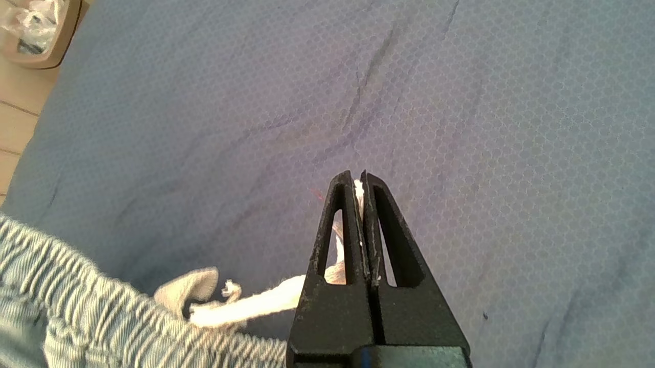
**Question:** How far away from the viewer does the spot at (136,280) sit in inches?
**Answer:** Depth: 12.4 in.

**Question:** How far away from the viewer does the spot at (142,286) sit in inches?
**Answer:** Depth: 12.2 in.

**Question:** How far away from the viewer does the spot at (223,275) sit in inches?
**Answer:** Depth: 11.8 in.

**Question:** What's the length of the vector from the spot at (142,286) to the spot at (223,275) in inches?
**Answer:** The distance is about 3.2 in.

